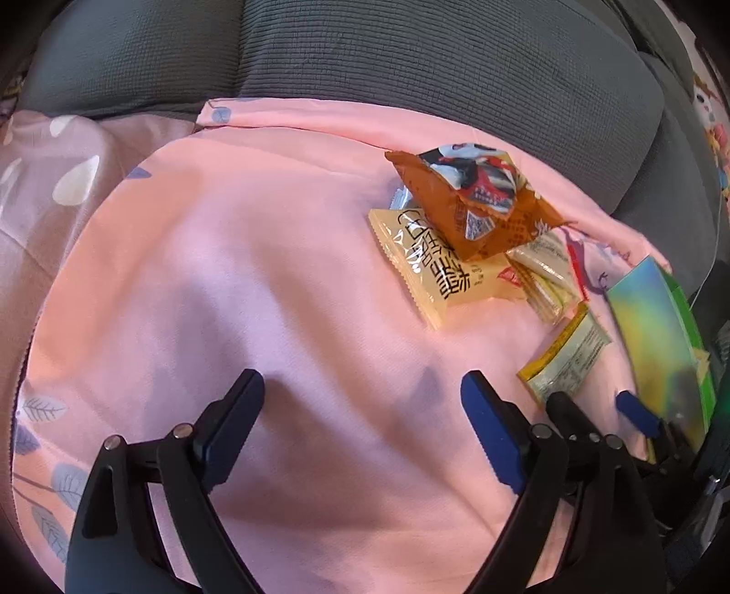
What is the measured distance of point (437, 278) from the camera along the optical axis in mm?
137

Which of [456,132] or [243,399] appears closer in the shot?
[243,399]

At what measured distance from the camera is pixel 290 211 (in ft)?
0.557

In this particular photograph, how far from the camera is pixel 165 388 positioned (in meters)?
0.094

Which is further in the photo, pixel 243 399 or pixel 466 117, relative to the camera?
pixel 466 117

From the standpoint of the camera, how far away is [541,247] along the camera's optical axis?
175mm

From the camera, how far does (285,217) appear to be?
16.6 cm

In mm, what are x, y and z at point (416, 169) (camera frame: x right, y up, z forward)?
(25, 64, 126)

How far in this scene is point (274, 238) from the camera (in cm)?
15.4

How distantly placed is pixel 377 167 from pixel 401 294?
13.3 cm

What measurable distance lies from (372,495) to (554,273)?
0.181 meters

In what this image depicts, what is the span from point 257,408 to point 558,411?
0.153 m

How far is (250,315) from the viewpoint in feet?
0.402

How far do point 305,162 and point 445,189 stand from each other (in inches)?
5.40

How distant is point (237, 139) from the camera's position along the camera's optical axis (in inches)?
7.37

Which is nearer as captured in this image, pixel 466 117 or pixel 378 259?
pixel 378 259

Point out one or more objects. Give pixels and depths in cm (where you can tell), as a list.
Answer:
- orange-brown pyramid packet (470, 201): 10.1 cm
- mauve patterned cloth (54, 183)
- pink blanket (255, 283): 13.2 cm
- green box (653, 329)

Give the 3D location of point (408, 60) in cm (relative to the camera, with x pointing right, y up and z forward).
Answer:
(4.4, 24.7, 20.9)
